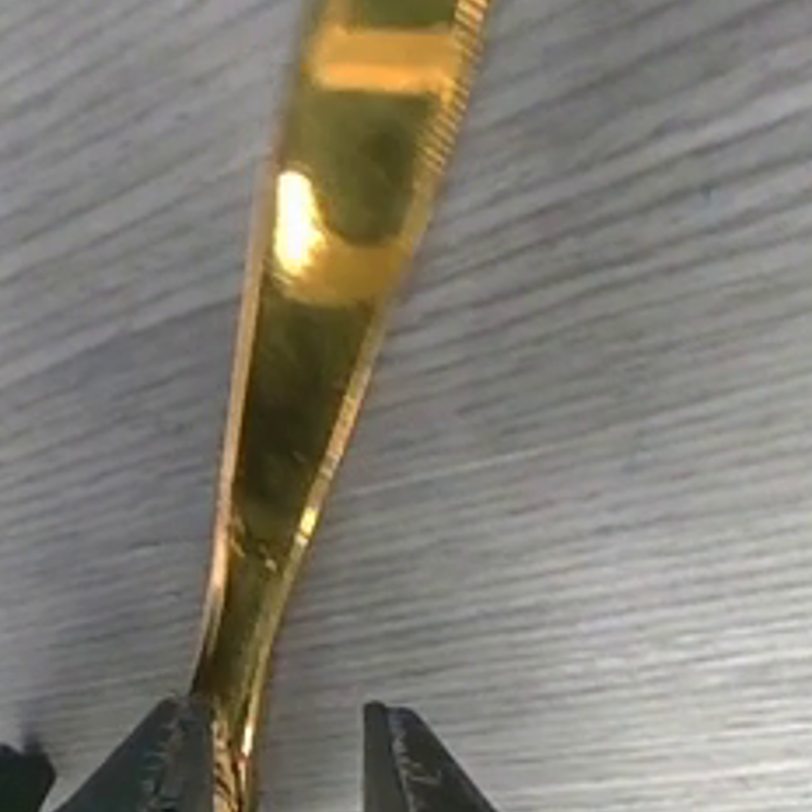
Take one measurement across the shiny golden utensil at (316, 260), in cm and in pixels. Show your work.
Real size ≈ 1.8 cm
Endpoints: (255, 245), (401, 281)
Size in the image = √((401 - 255)² + (281 - 245)²) = 150 px
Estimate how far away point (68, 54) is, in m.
0.166
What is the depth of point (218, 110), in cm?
16.2
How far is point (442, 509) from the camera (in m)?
0.180
